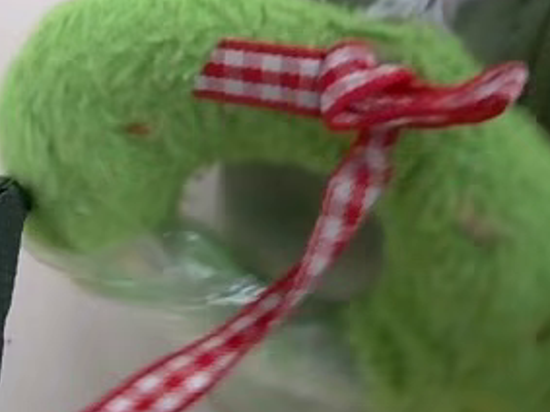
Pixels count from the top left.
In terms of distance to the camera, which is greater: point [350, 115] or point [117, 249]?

Of point [350, 115] and point [117, 249], the camera is farther from point [117, 249].

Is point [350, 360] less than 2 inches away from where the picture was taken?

no

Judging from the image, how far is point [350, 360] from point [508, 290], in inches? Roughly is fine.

Measured in 3D, the distance from point [350, 360] to point [508, 290] is 1 inch.

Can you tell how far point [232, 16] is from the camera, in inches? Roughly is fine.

In this image, the depth of point [232, 16] is roughly 3 inches.

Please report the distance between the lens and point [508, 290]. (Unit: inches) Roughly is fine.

In this image, the depth of point [508, 290] is roughly 3 inches.

